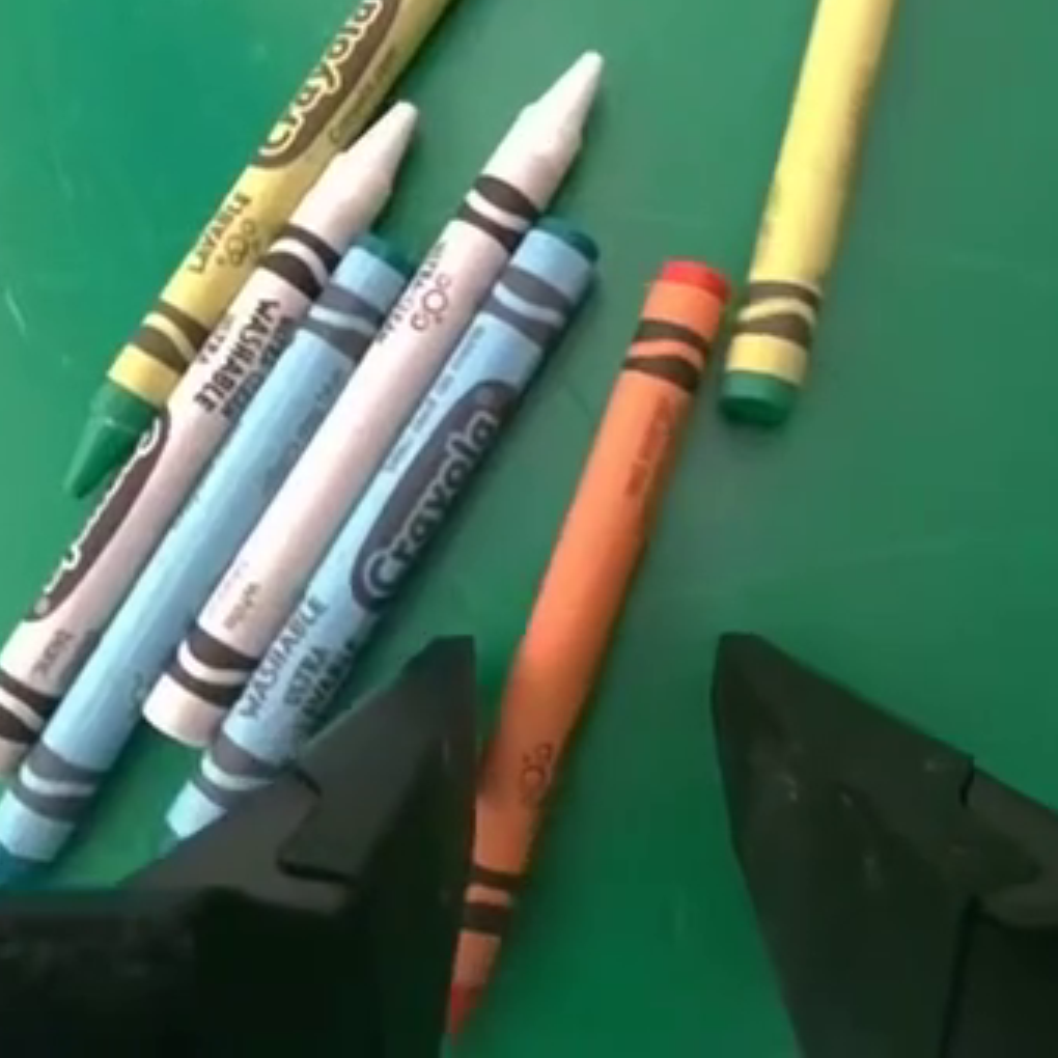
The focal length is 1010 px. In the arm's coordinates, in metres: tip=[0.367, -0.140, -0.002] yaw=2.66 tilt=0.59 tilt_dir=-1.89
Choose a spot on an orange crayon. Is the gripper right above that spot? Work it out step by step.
Orange crayon: at (595, 561)
Spot straight below the gripper: (603, 682)
Error right in the image ~ -0.001 m
Error up in the image ~ 0.012 m
Image right, in the arm's axes = (cos(yaw), sin(yaw)) = (cos(2.66), sin(2.66)) = (-0.886, 0.463)
Image up, in the arm's axes = (-sin(yaw), cos(yaw)) = (-0.463, -0.886)
Move = error right * image right + error up * image up = -0.001 * (-0.886, 0.463) + 0.012 * (-0.463, -0.886) = (-0.005, -0.011) m
New position = tip + move = (0.367, -0.140) + (-0.005, -0.011) = (0.362, -0.151) m
Length of the move = sqrt((-0.005)**2 + (-0.011)**2) = 0.012 m
Lined up (within 0.02 m)? 0.012 < 0.02, so yes
